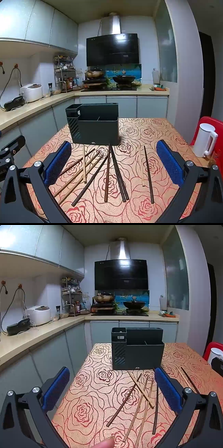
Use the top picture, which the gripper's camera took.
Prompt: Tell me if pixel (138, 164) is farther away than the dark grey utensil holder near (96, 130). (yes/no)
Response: No.

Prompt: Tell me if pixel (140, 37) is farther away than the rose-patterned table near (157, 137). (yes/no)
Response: Yes.

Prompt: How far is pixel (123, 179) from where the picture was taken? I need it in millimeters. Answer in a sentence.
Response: In camera coordinates, pixel (123, 179) has a depth of 255 mm.

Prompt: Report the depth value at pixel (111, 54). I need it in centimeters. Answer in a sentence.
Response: From the lens, pixel (111, 54) is about 148.5 cm away.

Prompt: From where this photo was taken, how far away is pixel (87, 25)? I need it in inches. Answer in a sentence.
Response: From where the picture was taken, pixel (87, 25) is about 57.5 in away.

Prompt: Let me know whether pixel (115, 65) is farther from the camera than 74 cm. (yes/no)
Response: Yes.

